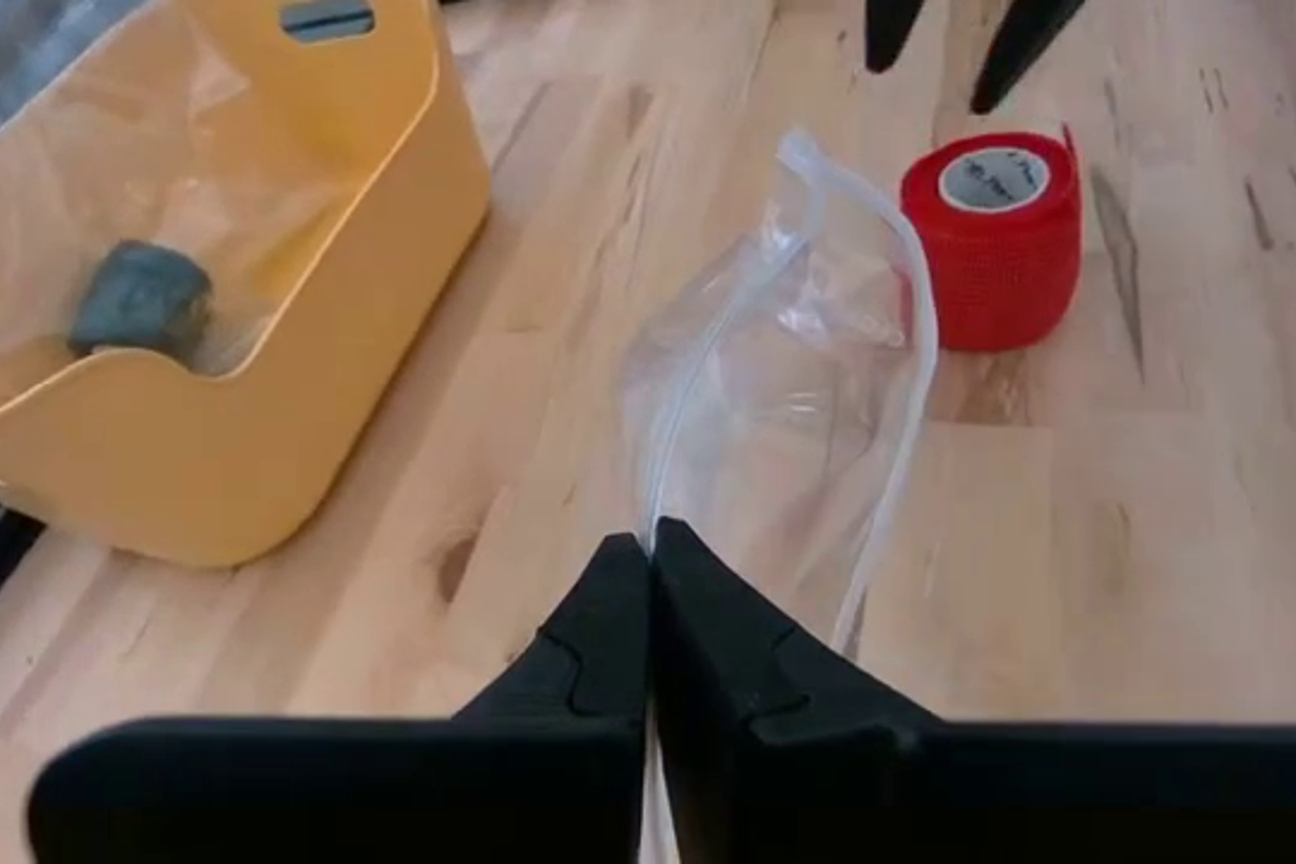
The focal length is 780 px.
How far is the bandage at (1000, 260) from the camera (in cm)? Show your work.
True span ≈ 6.8 cm
Edges: (982, 134), (1013, 348)
Span in pixels = √((1013 − 982)² + (348 − 134)²) = 216 px
Depth = focal length × true span ÷ span in pixels = 780 × 6.8 ÷ 216 = 24.6 cm
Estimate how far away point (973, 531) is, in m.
0.229
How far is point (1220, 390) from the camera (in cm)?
23.1
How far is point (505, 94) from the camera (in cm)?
47.5
